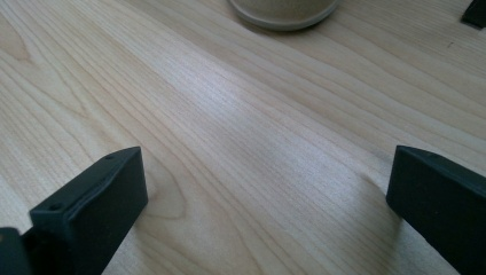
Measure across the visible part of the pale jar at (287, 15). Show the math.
Real size ~ 4.6 cm
Endpoints: (237, 15), (328, 15)
Size in the image = 328 - 237 = 91 px
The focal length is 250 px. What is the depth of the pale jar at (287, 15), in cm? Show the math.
Depth = focal length * real size / size in the image = 250 * 4.6 / 91 = 12.6 cm
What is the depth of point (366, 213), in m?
0.09
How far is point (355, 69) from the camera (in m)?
0.12
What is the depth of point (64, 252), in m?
0.05
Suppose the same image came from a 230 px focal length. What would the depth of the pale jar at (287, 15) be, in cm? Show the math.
Depth = focal length * real size / size in the image = 230 * 4.6 / 91 = 11.6 cm
